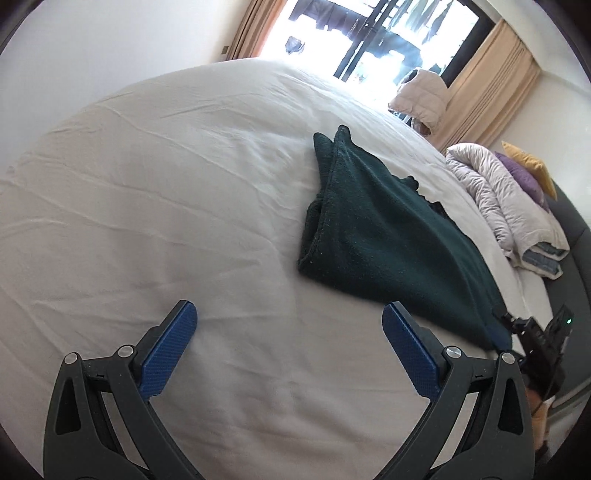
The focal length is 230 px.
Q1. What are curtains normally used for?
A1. They are used to cover a window to block light and give privacy.

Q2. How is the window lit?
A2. Very bright, overexposed daylight

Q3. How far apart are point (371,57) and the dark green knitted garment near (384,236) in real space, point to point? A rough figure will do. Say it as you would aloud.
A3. One hundred twenty-one inches

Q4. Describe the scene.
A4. A dark green garment lies folded on a bed covered with a white sheet, with gripper jaws with blue pads in the foreground. Bedding and cushions are piled near the headboard, and another gripper is visible at the right. Behind the bed are tan curtains and a window with clothes hanging beyond it.

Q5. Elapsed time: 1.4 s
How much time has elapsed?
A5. 1.4 s

